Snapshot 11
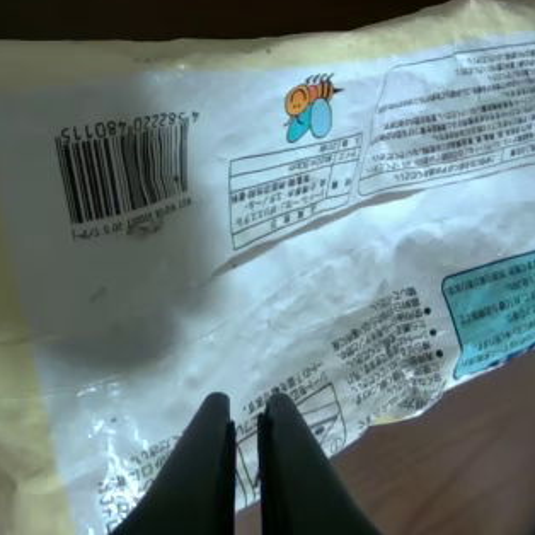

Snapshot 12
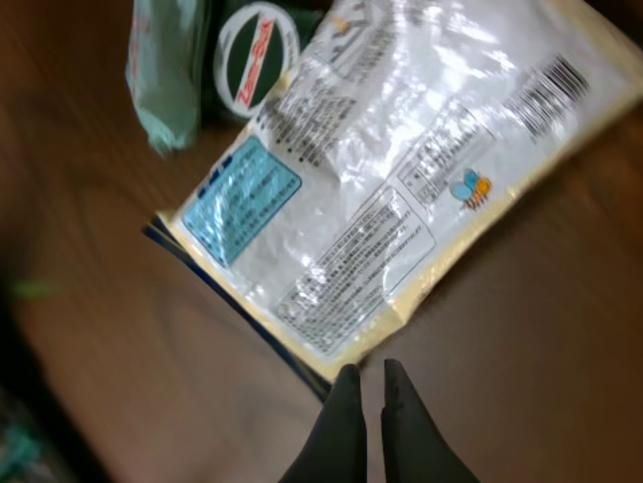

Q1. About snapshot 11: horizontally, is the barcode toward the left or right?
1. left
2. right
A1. 1

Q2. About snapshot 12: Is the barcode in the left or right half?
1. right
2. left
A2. 1

